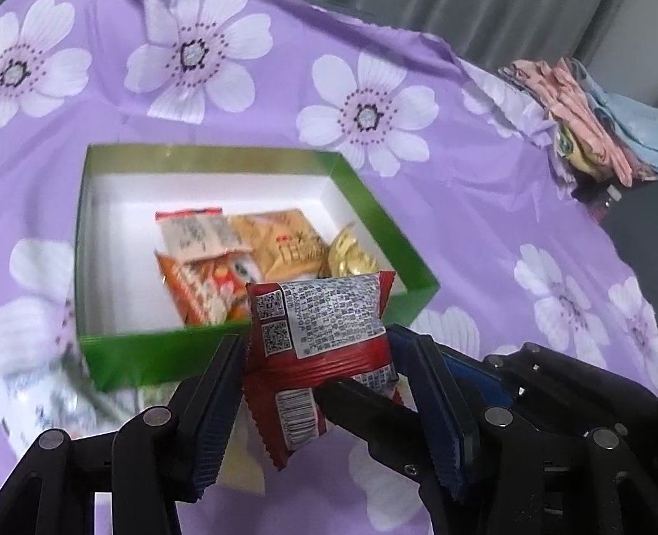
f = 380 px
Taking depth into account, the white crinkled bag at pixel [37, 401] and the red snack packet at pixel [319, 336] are 171mm apart.
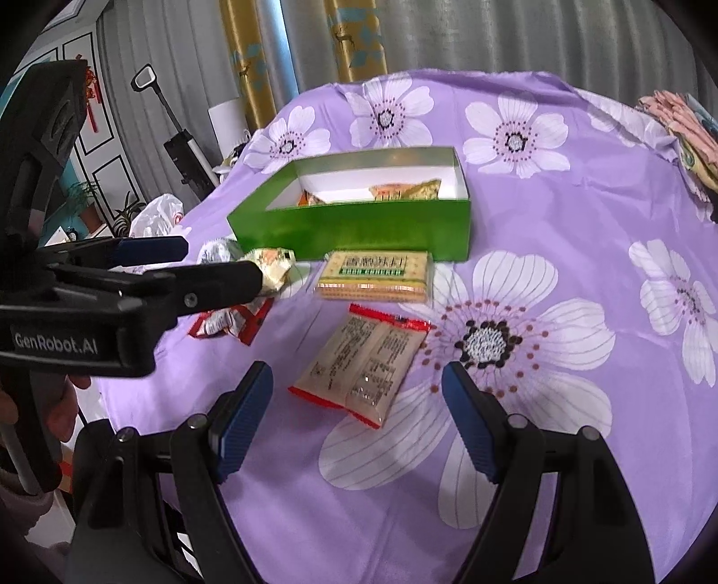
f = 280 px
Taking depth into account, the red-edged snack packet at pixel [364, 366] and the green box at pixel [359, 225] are 141mm apart.
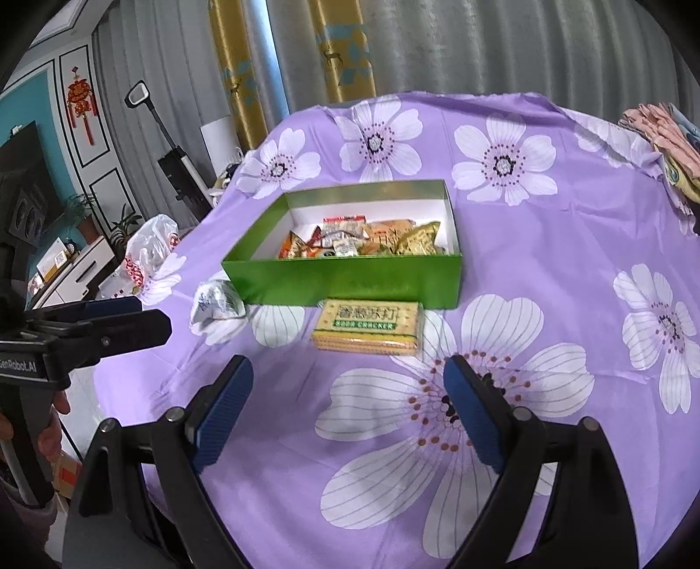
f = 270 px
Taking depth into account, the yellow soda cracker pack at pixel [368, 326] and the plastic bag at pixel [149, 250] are 837mm apart.
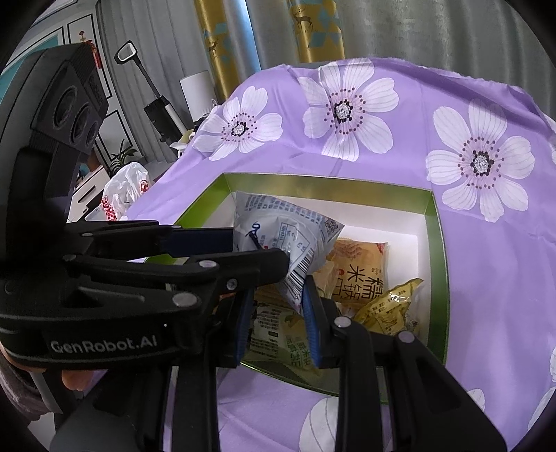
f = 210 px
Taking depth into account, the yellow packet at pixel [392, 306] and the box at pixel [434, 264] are 59mm apart.
